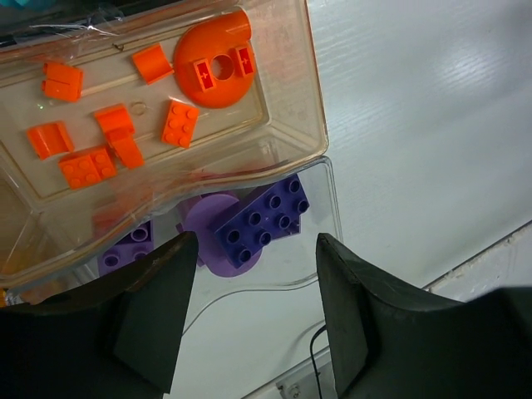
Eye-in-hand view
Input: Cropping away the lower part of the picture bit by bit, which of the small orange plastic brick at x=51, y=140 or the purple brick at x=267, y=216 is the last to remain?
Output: the small orange plastic brick
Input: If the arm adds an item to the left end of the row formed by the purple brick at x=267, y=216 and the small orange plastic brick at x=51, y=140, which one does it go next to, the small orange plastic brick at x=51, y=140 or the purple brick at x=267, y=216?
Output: the small orange plastic brick
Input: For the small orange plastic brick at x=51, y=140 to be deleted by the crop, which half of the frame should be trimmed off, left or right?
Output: left
